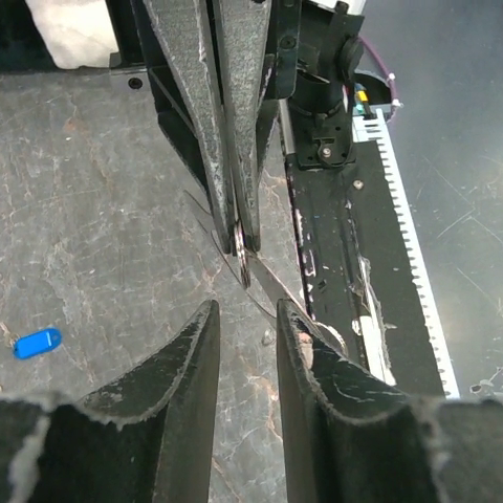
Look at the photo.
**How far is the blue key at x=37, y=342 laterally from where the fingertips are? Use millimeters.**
left 214 millimeters

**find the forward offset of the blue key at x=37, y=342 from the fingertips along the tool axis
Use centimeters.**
approx. 14.0 centimeters

